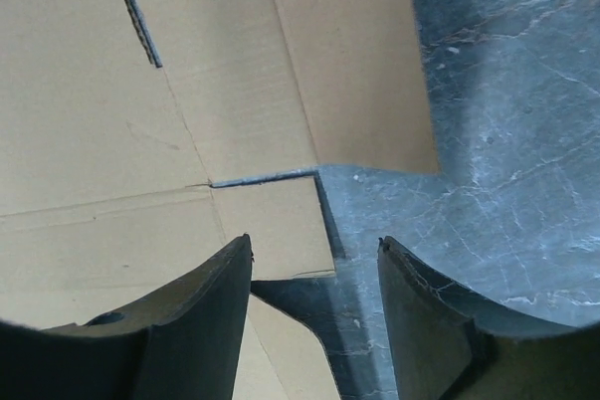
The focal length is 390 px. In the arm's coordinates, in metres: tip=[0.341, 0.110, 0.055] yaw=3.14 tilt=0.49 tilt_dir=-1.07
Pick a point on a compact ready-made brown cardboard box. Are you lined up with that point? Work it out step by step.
Compact ready-made brown cardboard box: at (289, 72)
Where the gripper would land: (337, 197)
Offset right in the image ≈ -0.021 m
Offset up in the image ≈ 0.058 m
Image right, in the arm's axes = (cos(yaw), sin(yaw)) = (cos(3.14), sin(3.14)) = (-1.000, 0.002)
Image up, in the arm's axes = (-sin(yaw), cos(yaw)) = (-0.002, -1.000)
Move = offset right × image right + offset up × image up = -0.021 × (-1.000, 0.002) + 0.058 × (-0.002, -1.000) = (0.021, -0.058) m
Goal = tip + move = (0.341, 0.110) + (0.021, -0.058) = (0.362, 0.052) m
Distance to move = √(0.021² + (-0.058)²) = 0.062 m
Lined up (within 0.02 m)? 0.062 ≥ 0.02, so no
